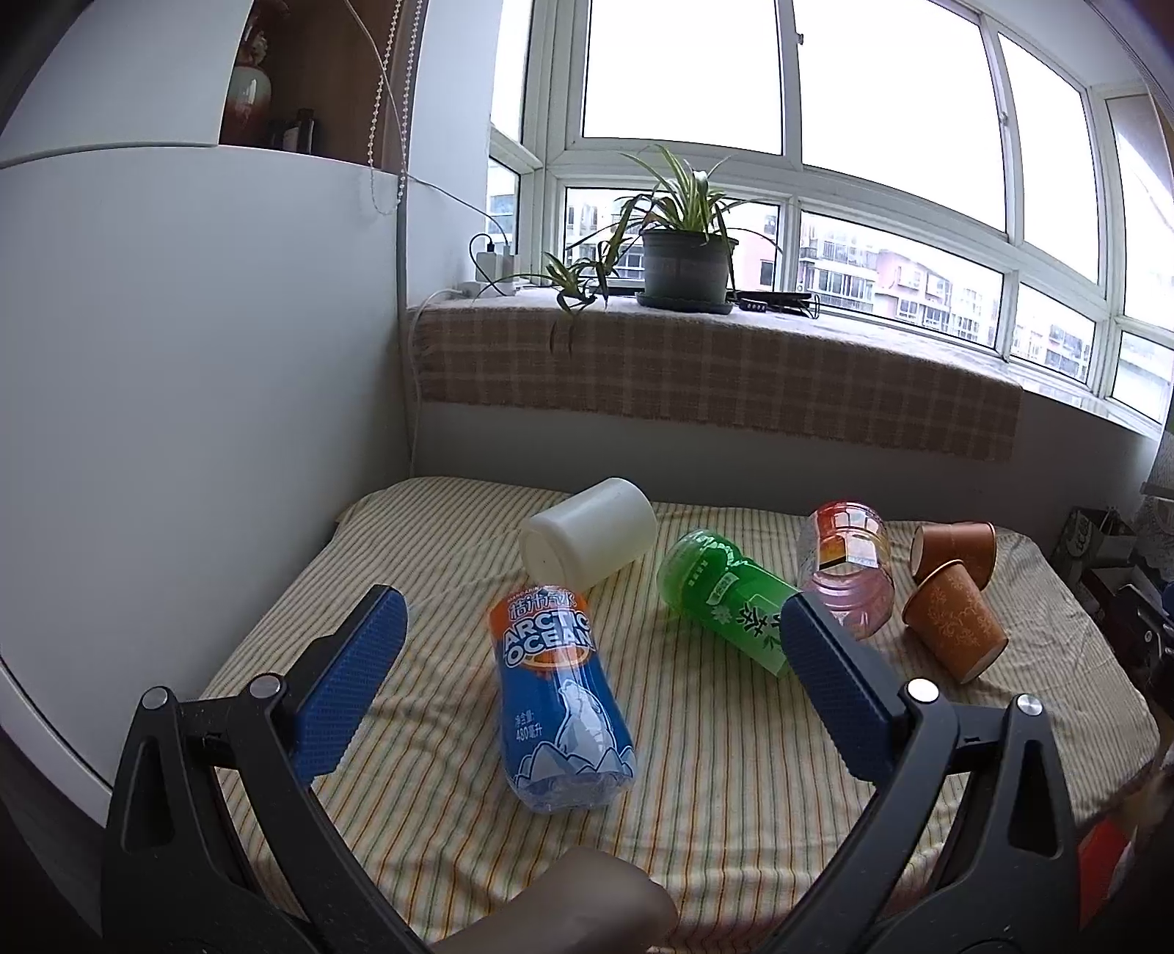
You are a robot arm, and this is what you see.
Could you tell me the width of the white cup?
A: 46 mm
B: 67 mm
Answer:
B
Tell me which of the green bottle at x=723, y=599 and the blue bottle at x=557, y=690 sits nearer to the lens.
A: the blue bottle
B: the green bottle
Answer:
A
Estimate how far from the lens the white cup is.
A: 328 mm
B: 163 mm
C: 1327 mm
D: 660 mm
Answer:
A
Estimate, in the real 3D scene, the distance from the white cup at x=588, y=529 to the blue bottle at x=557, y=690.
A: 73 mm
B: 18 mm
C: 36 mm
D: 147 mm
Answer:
D
